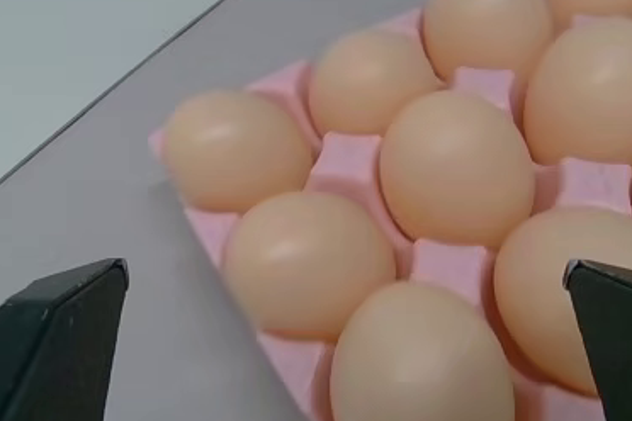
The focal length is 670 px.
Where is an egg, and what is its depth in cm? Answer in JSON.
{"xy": [422, 391], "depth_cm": 12.6}
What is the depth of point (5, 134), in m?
0.24
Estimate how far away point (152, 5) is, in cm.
28.0
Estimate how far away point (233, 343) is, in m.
0.18
